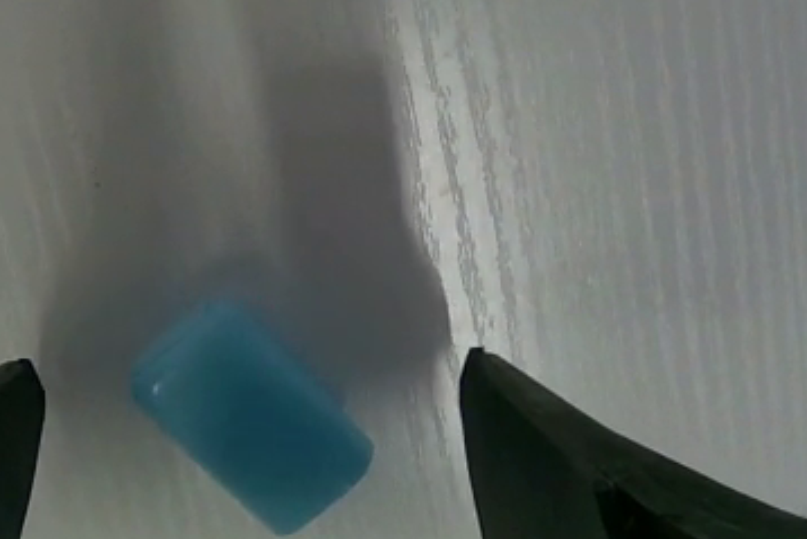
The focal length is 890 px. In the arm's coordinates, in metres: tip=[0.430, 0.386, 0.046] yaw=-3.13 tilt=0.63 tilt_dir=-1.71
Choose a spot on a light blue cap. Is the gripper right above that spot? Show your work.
Light blue cap: pixel (249, 411)
Where the gripper would land: (247, 367)
Error right in the picture ≈ 0.000 m
Error up in the picture ≈ -0.007 m
Picture right, in the arm's axes = (cos(yaw), sin(yaw)) = (cos(-3.13), sin(-3.13)) = (-1.000, -0.012)
Picture up, in the arm's axes = (-sin(yaw), cos(yaw)) = (0.012, -1.000)
Move = error right × picture right + error up × picture up = 0.000 × (-1.000, -0.012) + (-0.007) × (0.012, -1.000) = (0.000, 0.007) m
Target = tip + move = (0.430, 0.386) + (0.000, 0.007) = (0.430, 0.393) m
Length of the move = √(0.000² + 0.007²) = 0.007 m
Lined up (within 0.02 m)? 0.007 < 0.02, so yes
